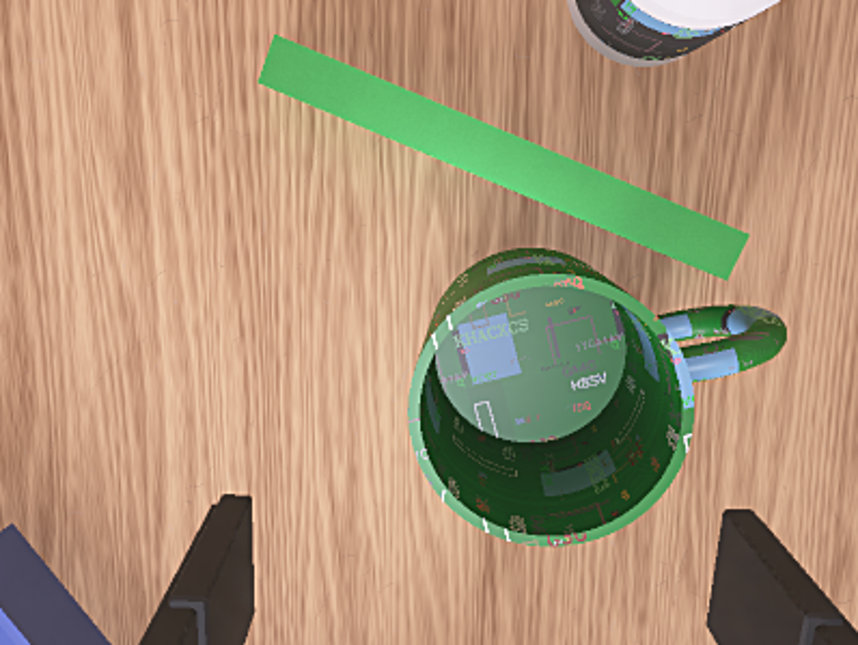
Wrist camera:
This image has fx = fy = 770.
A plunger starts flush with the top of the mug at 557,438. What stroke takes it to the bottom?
7.3 centimeters
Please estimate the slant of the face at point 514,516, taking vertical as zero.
0°
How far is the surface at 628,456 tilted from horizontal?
90°
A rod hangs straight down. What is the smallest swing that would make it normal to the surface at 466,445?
90°
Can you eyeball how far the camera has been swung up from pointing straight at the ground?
11°
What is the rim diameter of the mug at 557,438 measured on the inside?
6.7 centimeters
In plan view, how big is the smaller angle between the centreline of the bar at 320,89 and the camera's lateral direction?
23°
